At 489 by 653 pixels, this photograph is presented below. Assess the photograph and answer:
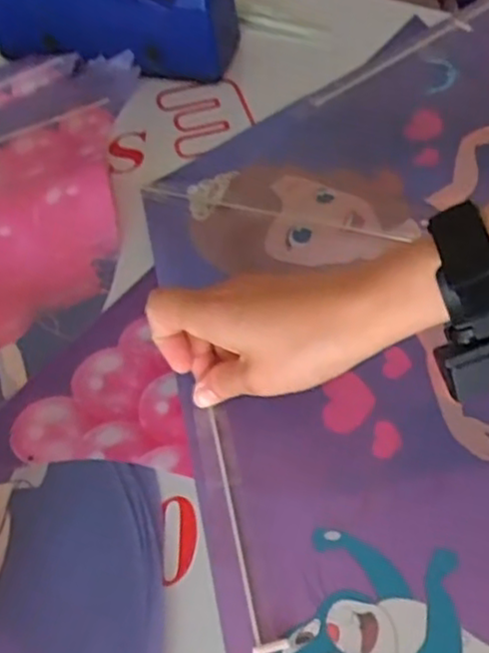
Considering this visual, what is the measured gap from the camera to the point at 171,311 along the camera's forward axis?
365 mm

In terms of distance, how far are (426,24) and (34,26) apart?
352mm

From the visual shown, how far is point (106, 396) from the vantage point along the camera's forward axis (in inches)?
16.48

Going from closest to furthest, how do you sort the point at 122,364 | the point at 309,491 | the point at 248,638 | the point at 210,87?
1. the point at 248,638
2. the point at 309,491
3. the point at 122,364
4. the point at 210,87

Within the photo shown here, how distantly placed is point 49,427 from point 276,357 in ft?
0.50

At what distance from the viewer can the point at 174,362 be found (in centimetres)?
38.8

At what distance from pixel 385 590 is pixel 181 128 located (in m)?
0.40

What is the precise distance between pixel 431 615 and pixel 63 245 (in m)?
0.33

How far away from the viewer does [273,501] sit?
1.203ft

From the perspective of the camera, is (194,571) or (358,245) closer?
(194,571)

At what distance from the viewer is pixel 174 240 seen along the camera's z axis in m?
0.49

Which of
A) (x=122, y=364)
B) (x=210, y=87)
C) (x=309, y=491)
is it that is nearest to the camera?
(x=309, y=491)

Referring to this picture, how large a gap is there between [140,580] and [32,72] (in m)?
0.44

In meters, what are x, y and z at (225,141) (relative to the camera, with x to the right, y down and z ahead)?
(-0.015, -0.149, 0.564)

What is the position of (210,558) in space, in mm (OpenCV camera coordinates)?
(-17, 118, 354)

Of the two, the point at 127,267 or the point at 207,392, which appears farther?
the point at 127,267

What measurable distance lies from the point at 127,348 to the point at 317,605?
0.19m

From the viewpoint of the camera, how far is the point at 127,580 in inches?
13.84

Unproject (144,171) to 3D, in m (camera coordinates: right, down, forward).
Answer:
(-0.076, -0.119, 0.542)

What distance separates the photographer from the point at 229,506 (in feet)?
1.20

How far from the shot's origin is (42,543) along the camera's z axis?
0.37 m

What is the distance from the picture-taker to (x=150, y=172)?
541mm

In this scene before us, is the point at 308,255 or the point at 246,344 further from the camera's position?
the point at 308,255
